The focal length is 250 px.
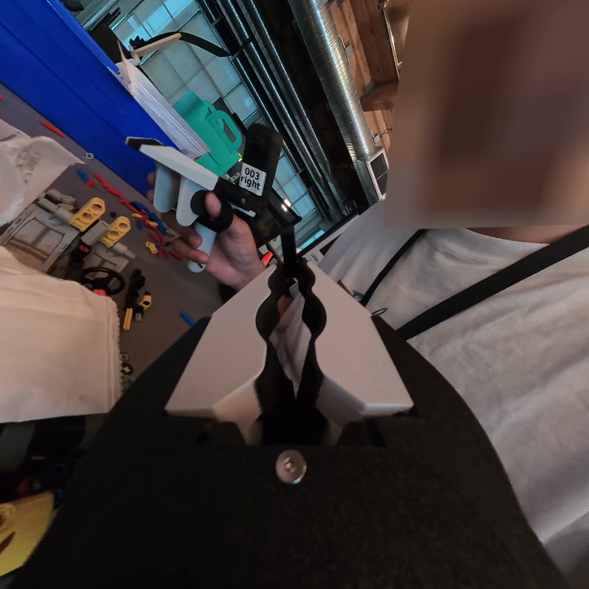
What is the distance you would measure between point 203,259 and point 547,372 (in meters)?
0.33

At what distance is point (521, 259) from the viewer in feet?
0.64

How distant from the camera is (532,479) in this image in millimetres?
163

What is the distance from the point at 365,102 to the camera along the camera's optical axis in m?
3.66

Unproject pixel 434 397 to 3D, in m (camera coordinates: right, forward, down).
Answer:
(0.038, 0.067, 0.028)

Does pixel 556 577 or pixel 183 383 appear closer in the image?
pixel 556 577

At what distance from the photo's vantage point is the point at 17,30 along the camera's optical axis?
0.847 ft

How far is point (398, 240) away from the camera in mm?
329

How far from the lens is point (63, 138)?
318 millimetres

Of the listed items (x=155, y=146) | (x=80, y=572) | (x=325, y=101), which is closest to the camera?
(x=80, y=572)

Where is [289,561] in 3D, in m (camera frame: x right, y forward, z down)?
(-0.001, 0.039, 0.042)

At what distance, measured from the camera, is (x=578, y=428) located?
6.28 inches

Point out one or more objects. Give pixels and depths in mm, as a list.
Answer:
- grey-yellow assembly [86,223]: 152 mm
- thin black Lego rod [288,247]: 134 mm

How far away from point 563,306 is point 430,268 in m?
0.10

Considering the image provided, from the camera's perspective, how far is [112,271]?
149 millimetres

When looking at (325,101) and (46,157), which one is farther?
(325,101)

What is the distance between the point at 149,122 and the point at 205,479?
46.1cm

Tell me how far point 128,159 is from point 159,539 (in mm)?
483
